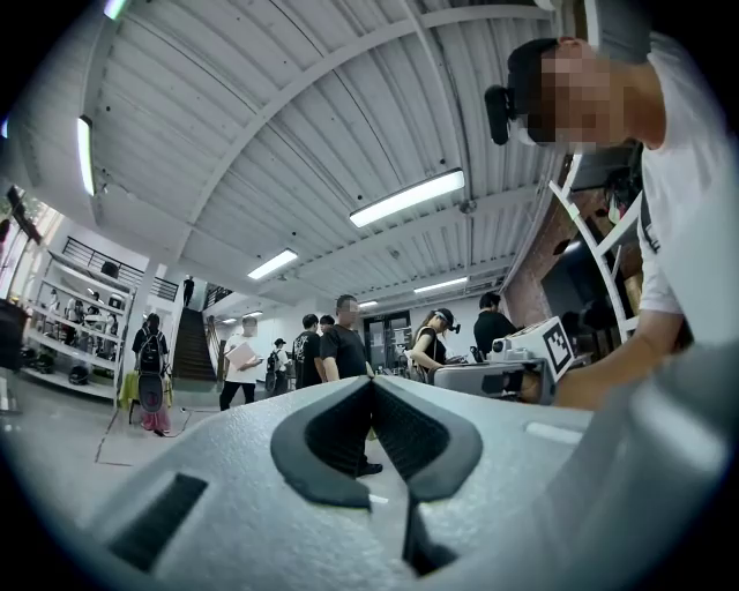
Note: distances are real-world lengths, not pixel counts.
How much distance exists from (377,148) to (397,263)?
7.613 ft

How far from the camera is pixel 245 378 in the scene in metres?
1.93

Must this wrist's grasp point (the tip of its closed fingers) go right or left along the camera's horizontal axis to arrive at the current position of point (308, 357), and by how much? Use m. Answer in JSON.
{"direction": "left", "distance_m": 0.627}

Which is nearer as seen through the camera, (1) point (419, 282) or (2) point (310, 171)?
(2) point (310, 171)

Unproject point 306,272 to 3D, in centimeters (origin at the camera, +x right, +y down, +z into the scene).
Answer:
(-124.0, -41.9, 329.6)

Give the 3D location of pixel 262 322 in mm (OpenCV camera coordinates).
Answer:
(-3526, 938, 5186)

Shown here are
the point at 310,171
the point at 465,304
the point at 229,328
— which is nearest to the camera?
the point at 310,171

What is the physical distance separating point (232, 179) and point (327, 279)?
2829 mm

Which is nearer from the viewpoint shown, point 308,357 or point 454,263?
point 308,357

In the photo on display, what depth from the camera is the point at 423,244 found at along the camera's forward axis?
2981 millimetres

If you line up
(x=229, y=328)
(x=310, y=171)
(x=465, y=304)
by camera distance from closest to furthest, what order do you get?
(x=310, y=171) < (x=465, y=304) < (x=229, y=328)

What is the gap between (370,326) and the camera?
4.97m

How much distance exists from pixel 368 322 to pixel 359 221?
3568 mm

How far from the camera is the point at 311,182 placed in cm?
174.2

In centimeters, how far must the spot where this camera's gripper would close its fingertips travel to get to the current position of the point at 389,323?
477.3

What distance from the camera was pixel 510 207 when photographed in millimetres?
2093

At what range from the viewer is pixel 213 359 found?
15.401 feet

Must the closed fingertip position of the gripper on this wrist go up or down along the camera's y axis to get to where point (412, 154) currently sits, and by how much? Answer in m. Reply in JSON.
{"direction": "up", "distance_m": 1.502}

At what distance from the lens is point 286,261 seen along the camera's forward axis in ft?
7.85

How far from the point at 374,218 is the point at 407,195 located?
44.3cm

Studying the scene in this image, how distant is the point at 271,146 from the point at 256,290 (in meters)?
3.61

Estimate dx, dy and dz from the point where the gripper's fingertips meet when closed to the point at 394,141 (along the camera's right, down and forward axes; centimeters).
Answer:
(23.2, -154.5, 125.6)

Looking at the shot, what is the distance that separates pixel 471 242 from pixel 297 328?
466.3 centimetres

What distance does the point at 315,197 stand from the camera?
1944 mm

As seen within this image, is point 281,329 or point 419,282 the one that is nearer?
point 419,282

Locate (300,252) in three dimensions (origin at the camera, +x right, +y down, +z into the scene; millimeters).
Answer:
(-1228, -752, 2943)

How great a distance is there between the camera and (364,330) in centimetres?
499.8
